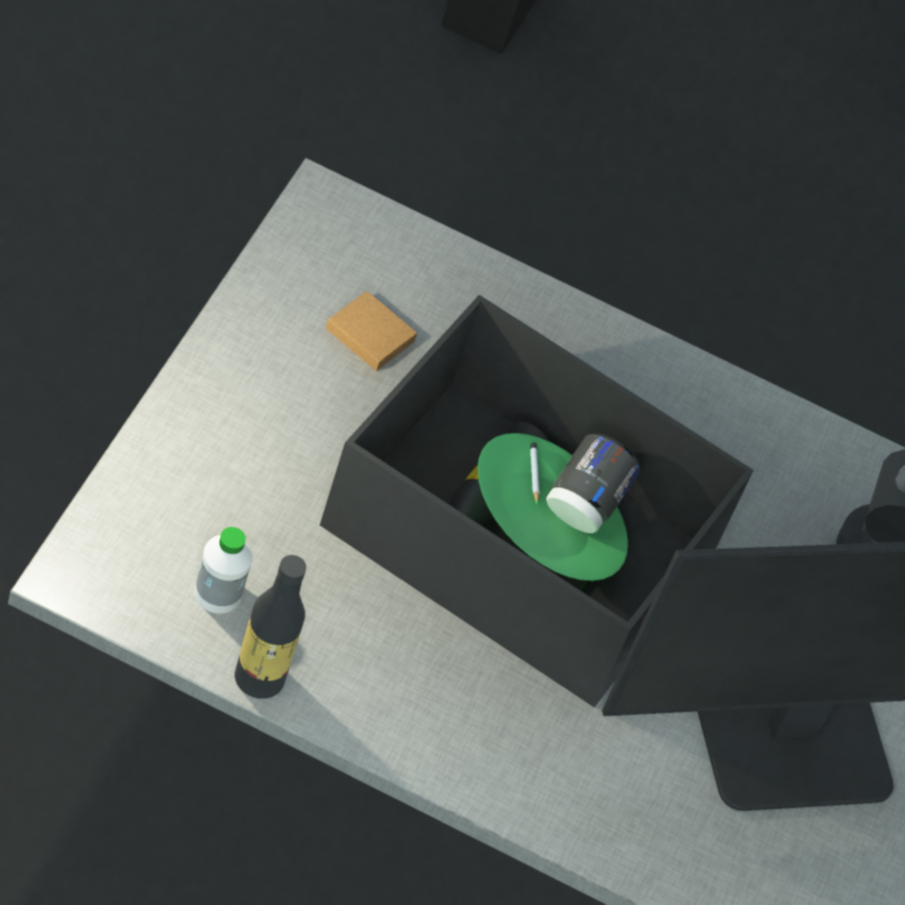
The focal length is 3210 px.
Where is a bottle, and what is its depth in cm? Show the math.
Position in the image: (223, 571)
Endpoints: (201, 563), (247, 576)
Apparent span = √((247 − 201)² + (576 − 563)²) = 48 px
True span ≈ 5.4 cm
Distance from the camera = focal length × true span / apparent span = 3210 × 5.4 / 48 = 361.1 cm
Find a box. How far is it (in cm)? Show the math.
Position in the image: (371, 330)
Endpoints: (344, 307), (398, 353)
Apparent span = √((398 − 344)² + (353 − 307)²) = 71 px
True span ≈ 9.3 cm
Distance from the camera = focal length × true span / apparent span = 3210 × 9.3 / 71 = 420.5 cm
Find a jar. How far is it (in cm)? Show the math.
Position in the image: (593, 482)
Endpoints: (565, 522), (620, 443)
Apparent span = √((620 − 565)² + (522 − 443)²) = 96 px
True span ≈ 11.8 cm
Distance from the camera = focal length × true span / apparent span = 3210 × 11.8 / 96 = 394.6 cm
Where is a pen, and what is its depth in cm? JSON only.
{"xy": [535, 471], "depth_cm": 391.5}
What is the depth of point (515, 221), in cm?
526.1
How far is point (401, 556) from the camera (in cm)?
383.3
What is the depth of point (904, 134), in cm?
557.0
